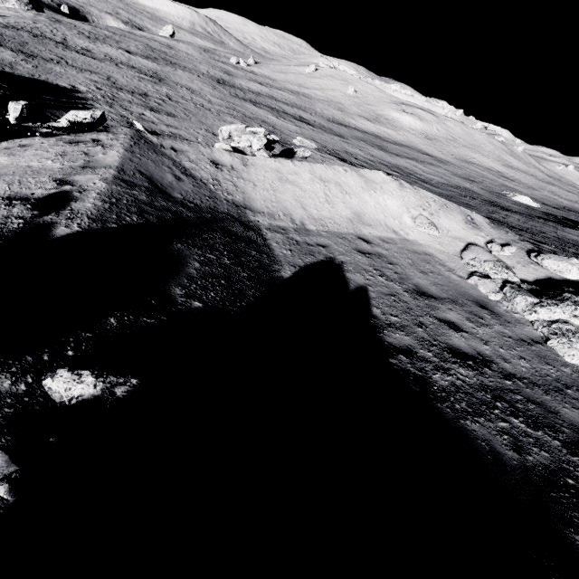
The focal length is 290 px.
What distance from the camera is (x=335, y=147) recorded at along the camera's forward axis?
46.6 meters

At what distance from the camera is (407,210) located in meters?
11.8

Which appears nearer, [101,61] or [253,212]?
[253,212]

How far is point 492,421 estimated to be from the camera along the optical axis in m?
4.52

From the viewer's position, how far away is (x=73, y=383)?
110 inches

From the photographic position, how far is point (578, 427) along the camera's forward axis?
189 inches

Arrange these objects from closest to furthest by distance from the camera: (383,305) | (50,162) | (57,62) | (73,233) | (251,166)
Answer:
1. (73,233)
2. (383,305)
3. (50,162)
4. (251,166)
5. (57,62)

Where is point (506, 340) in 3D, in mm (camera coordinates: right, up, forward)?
(4993, -1178, 6672)

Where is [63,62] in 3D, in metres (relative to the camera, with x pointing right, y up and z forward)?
(-29.80, 29.92, 38.22)

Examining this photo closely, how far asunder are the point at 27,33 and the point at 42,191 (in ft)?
221

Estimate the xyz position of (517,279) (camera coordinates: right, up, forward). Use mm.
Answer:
(7126, 325, 9031)

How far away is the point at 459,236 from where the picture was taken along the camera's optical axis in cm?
1116

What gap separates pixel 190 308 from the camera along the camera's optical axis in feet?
14.6

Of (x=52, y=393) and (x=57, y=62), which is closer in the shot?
(x=52, y=393)

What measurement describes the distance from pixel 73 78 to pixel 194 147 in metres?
37.9

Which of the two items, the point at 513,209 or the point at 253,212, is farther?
the point at 513,209

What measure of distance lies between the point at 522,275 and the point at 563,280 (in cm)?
120

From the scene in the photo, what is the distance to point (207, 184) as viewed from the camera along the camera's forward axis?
9070 mm

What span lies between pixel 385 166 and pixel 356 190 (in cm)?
3952

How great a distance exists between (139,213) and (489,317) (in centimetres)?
864

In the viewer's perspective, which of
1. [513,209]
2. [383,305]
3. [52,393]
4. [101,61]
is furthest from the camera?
[101,61]

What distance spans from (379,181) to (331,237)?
5.05 meters

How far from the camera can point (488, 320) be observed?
285 inches
